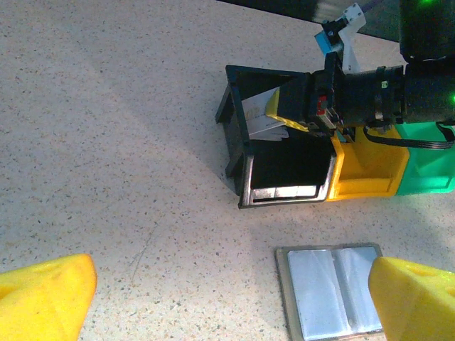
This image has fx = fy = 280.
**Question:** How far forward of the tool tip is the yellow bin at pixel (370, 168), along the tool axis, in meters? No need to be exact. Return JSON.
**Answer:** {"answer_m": 0.32}

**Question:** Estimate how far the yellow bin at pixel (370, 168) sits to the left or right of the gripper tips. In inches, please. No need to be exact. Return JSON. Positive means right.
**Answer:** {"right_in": 9}

